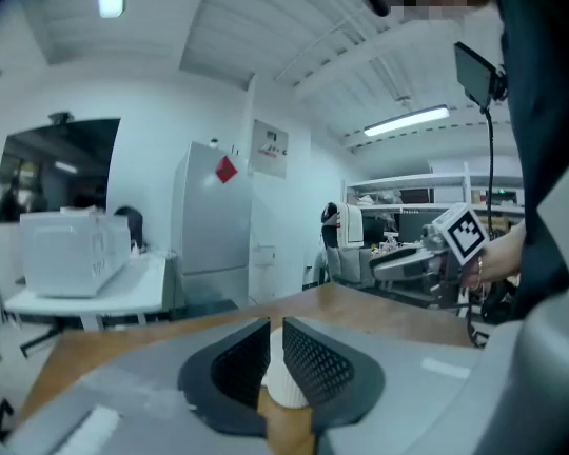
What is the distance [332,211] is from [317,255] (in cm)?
116.0

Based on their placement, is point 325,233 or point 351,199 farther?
point 351,199

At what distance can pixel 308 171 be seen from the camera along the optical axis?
6.844 feet

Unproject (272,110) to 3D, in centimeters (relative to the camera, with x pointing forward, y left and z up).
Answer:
(170.6, 12.6, 143.7)

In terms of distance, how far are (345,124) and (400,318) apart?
10.469ft

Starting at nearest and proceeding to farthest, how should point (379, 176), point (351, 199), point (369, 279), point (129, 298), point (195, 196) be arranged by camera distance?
point (129, 298) → point (195, 196) → point (369, 279) → point (351, 199) → point (379, 176)

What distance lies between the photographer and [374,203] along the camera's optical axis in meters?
2.602

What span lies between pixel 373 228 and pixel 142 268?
2631mm

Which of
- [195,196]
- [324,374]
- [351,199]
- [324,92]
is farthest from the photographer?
[351,199]

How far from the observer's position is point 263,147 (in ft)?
5.395

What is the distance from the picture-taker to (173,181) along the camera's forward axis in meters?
1.283

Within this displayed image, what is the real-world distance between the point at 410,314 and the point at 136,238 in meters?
1.641

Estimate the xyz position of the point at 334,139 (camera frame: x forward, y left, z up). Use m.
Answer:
(2.798, -0.965, 1.676)

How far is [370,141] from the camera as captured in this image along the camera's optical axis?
291.1 centimetres

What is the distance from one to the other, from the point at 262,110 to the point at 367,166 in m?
2.621

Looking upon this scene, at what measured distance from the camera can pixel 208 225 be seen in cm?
99.7

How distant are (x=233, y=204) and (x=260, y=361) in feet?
3.700

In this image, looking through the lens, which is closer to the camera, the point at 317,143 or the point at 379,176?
the point at 317,143

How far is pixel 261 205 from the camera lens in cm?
166.6

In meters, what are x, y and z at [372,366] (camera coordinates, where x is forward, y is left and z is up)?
(0.043, -0.034, -0.051)

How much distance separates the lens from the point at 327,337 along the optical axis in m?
0.074

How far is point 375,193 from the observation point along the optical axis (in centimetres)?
285.9

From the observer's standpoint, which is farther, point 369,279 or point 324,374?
point 369,279
